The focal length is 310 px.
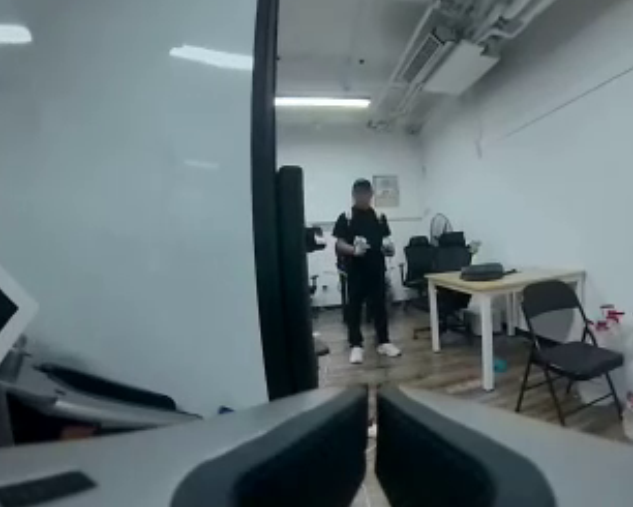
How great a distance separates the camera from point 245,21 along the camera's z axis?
0.821 feet

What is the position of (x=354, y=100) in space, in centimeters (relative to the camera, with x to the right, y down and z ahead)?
(42.3, -186.5, 353.2)

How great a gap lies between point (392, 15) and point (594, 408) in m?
3.80

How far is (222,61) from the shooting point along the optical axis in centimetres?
24.6

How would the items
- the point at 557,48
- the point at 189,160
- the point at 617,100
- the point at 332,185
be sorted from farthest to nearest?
the point at 332,185
the point at 557,48
the point at 617,100
the point at 189,160

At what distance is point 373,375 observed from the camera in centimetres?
263.5

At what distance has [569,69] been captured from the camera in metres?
1.81

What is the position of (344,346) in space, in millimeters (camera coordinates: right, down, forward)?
(291, 1030, 3390)

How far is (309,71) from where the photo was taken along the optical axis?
374.6 cm

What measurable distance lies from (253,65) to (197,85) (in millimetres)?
52

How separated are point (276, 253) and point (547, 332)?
306.9 cm

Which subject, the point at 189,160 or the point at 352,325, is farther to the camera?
the point at 352,325

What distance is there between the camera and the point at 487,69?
8.995ft

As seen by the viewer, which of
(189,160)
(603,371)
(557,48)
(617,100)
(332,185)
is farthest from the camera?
(332,185)

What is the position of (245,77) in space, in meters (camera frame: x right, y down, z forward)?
(-0.066, -0.151, 0.252)

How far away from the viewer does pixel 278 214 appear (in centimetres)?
25.4

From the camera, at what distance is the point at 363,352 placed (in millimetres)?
3121

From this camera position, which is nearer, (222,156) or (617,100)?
(222,156)

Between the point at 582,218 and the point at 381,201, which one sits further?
the point at 381,201

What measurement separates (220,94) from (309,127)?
5.08m

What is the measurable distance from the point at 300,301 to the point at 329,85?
453.7 cm

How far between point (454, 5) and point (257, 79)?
312.8 cm

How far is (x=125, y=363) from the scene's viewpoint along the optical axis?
0.744 ft
